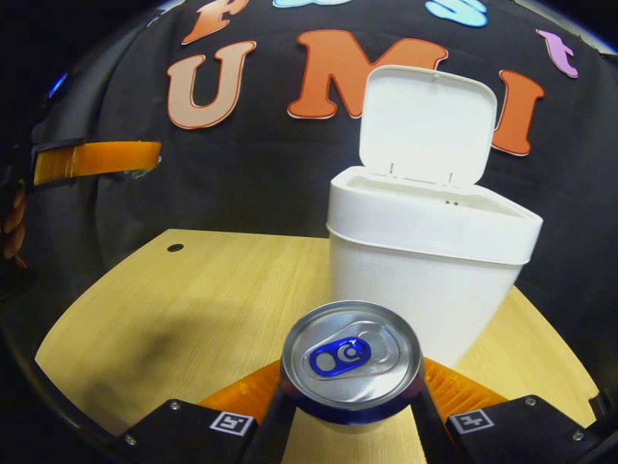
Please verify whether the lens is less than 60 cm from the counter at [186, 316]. yes
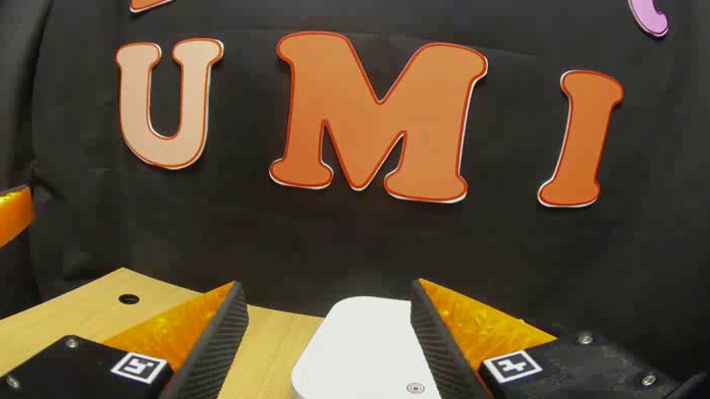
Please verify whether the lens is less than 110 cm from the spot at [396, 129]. yes
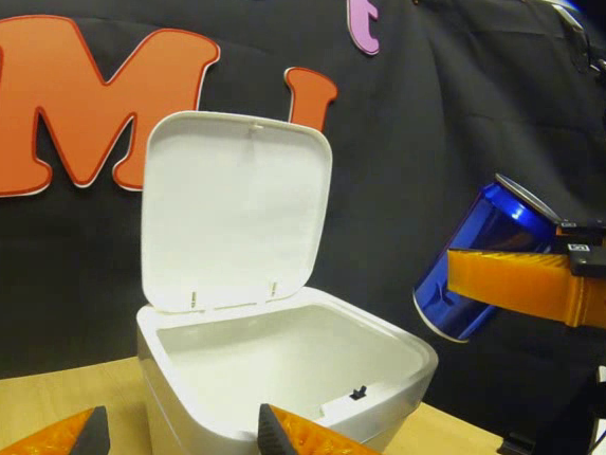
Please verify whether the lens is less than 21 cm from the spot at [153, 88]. no
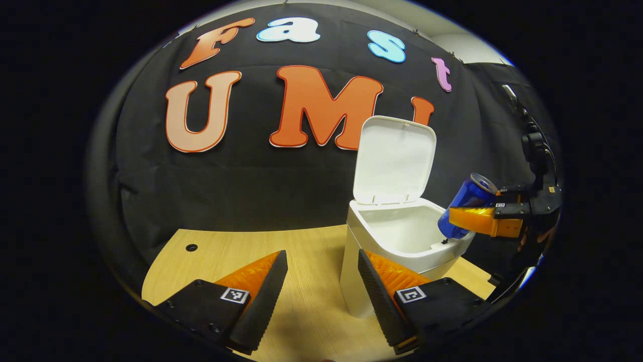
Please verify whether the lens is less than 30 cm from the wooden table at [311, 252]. no
